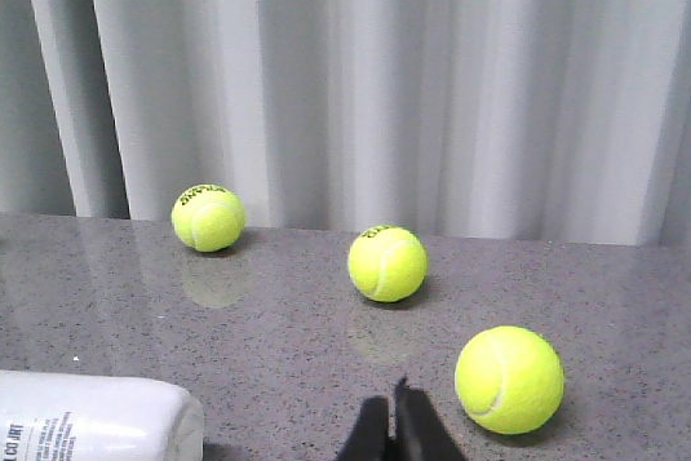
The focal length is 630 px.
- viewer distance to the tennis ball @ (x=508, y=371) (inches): 14.7
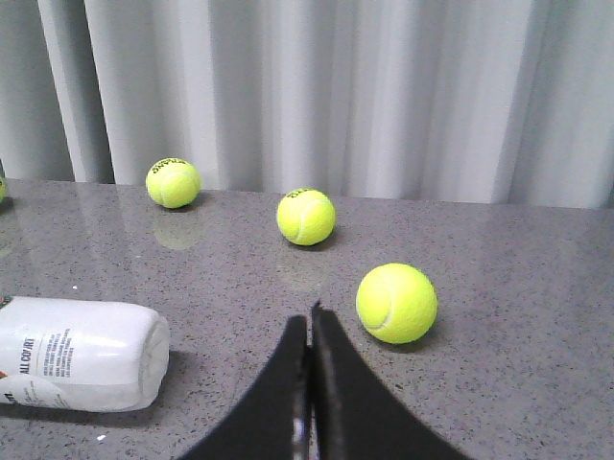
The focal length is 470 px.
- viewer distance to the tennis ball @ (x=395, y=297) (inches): 14.7
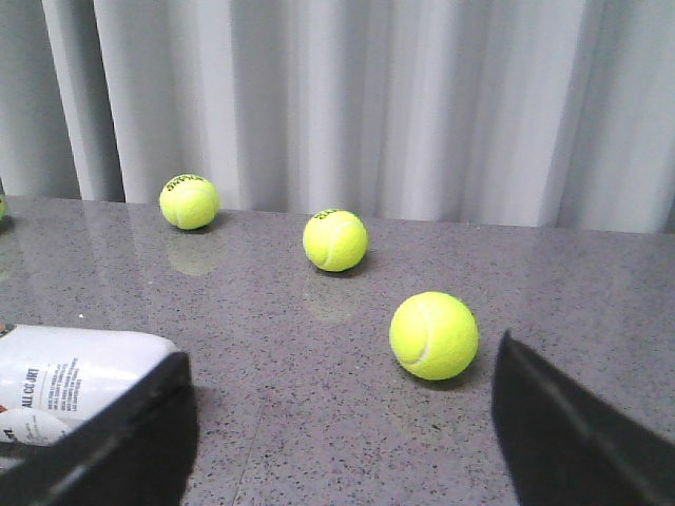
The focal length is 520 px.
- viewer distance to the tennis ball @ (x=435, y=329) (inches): 14.8
